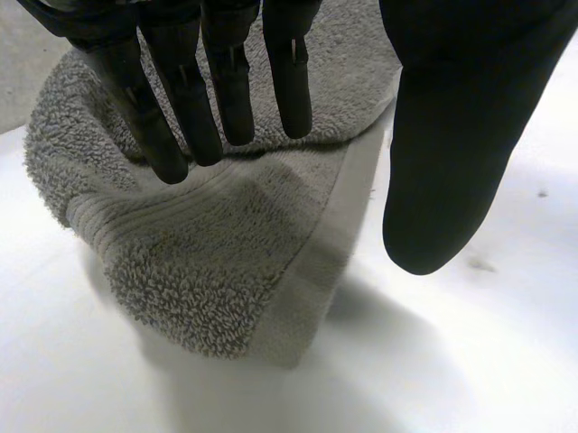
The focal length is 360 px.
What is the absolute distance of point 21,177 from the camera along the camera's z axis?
44.7cm

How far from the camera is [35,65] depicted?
1.827ft

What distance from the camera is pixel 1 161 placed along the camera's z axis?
18.89 inches

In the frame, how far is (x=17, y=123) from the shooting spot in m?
0.57

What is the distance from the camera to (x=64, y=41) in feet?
1.87

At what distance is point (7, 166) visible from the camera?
46.9 cm
